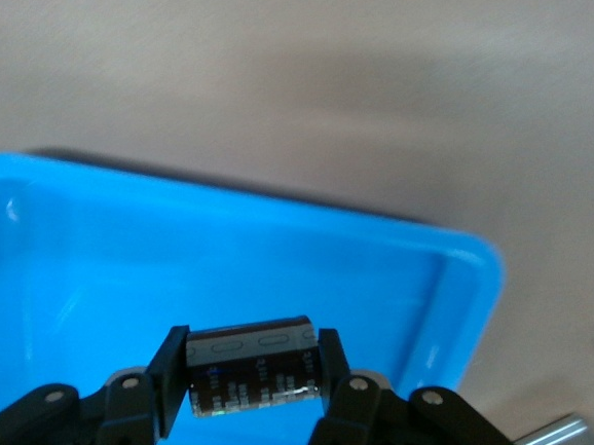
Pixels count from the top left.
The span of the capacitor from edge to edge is 27 mm.
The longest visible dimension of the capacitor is 43 mm.
